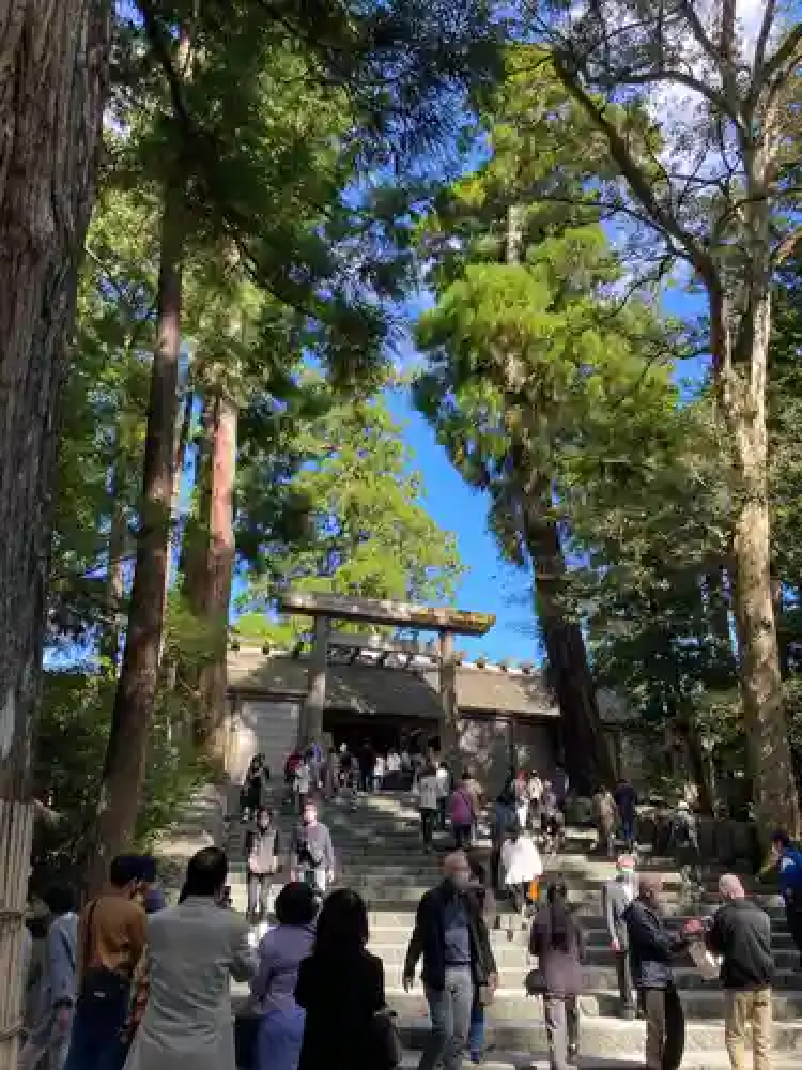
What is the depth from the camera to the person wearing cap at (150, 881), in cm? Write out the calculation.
Edges: (143, 855), (156, 912)
Real span across the line of sight ~ 28.6 cm
Span in pixels = sqrt((156 - 143)**2 + (912 - 855)**2) = 58 px
Focal length ~ 1020 px
Distance from the camera = focal length * real span / span in pixels = 1020 * 28.6 / 58 = 503.0 cm
